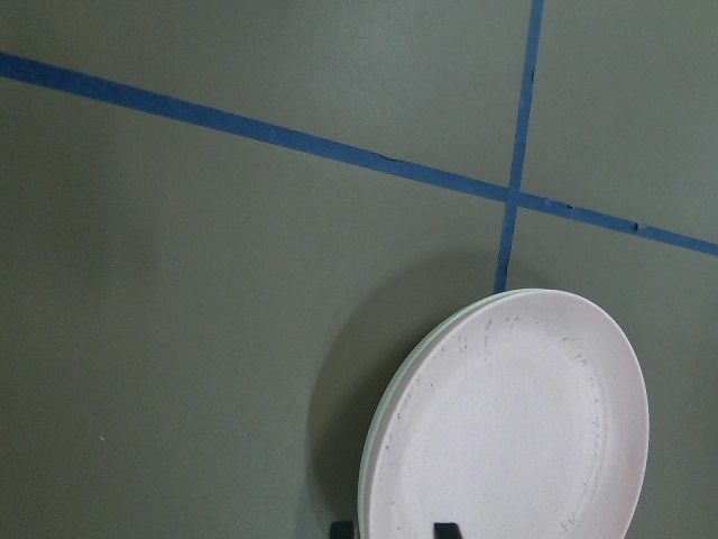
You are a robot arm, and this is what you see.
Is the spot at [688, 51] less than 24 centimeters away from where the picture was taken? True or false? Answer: false
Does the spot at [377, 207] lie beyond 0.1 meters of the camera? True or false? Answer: true
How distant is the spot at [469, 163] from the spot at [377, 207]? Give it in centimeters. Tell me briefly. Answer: Taking depth into account, the spot at [377, 207] and the spot at [469, 163] are 7.2 centimeters apart.
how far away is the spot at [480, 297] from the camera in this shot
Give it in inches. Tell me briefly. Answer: In camera coordinates, the spot at [480, 297] has a depth of 13.4 inches.
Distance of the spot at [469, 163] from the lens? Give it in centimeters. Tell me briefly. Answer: Seen from the camera, the spot at [469, 163] lies at a depth of 33.0 centimeters.
